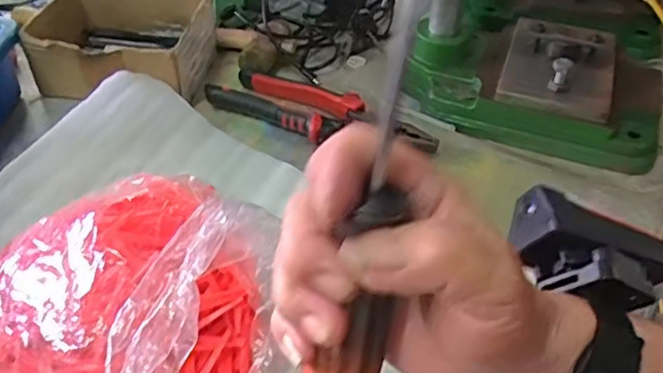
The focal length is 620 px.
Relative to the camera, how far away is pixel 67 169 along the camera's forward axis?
49.9 cm

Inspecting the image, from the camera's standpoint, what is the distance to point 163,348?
1.006 ft

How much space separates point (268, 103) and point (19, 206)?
0.234 metres

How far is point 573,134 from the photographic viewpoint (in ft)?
1.905

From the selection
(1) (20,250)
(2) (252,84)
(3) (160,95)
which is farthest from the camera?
(2) (252,84)

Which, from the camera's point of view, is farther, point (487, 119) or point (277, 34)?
point (277, 34)

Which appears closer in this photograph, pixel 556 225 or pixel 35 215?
pixel 556 225

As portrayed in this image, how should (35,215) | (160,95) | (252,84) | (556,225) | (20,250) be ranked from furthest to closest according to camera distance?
(252,84)
(160,95)
(35,215)
(20,250)
(556,225)

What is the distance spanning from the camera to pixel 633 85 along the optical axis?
0.606 m

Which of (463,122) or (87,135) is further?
(463,122)

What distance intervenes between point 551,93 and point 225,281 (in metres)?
0.353

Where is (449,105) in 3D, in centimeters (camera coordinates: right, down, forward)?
(11.6, -8.0, 61.5)

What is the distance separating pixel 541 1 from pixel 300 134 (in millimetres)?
360

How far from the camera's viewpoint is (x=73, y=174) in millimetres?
501

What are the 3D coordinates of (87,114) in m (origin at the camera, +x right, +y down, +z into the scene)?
(-0.204, -0.060, 0.514)

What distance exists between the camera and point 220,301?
1.299 ft

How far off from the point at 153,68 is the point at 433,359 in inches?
17.31

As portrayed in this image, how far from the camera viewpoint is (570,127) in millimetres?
578

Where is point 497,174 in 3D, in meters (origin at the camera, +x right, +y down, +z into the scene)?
(0.146, -0.011, 0.552)

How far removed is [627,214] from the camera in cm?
52.4

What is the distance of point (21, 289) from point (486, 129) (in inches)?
16.74

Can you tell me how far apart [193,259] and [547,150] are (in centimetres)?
39.4

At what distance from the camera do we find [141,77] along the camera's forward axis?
1.833 feet
